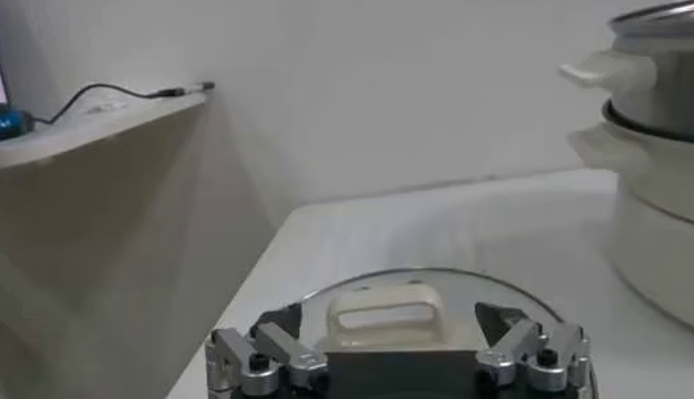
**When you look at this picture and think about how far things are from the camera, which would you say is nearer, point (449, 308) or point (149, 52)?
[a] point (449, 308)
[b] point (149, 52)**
[a]

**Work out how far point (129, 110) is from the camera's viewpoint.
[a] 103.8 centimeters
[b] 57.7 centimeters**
[b]

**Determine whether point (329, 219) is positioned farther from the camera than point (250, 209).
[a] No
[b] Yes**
[a]

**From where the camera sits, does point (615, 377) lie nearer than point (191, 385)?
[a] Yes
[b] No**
[a]

